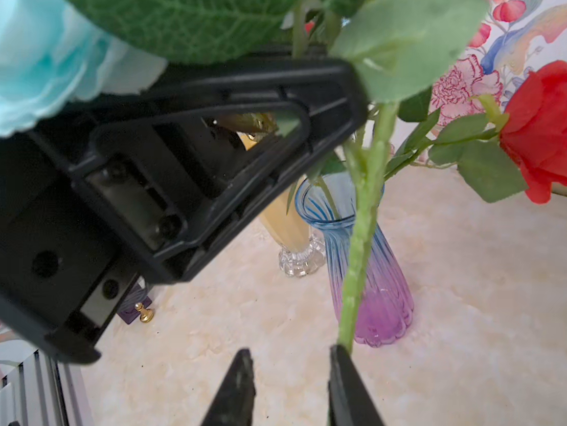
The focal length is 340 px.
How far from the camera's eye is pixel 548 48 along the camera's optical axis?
0.423 meters

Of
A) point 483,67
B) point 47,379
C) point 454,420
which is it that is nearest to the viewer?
point 454,420

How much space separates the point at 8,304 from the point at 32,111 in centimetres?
5.2

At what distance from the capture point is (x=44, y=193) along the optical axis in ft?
0.308

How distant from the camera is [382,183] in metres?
0.088

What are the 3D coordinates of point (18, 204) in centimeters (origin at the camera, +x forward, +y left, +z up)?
(8.4, 6.4, 0.2)

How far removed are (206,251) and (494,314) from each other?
0.461 metres

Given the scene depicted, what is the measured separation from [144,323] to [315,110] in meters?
0.689

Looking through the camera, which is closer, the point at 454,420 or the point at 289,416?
the point at 454,420

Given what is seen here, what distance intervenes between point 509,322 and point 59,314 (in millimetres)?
487

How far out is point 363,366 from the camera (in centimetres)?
46.7

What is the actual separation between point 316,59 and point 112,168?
0.194 ft

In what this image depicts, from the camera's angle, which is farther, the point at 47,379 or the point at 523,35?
the point at 47,379

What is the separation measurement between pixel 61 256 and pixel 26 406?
72.7cm

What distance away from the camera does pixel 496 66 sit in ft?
1.577

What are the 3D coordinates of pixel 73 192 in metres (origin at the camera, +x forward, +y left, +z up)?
(0.100, 0.060, 0.006)

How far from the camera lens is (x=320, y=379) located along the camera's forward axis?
1.562 feet

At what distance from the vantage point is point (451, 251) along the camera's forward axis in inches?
20.99

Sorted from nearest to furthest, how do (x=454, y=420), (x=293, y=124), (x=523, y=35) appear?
(x=293, y=124) → (x=454, y=420) → (x=523, y=35)

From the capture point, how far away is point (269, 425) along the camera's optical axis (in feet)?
1.512

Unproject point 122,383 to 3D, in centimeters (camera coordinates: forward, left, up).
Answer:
(59.5, 26.1, -25.5)

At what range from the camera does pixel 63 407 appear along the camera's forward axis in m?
0.609
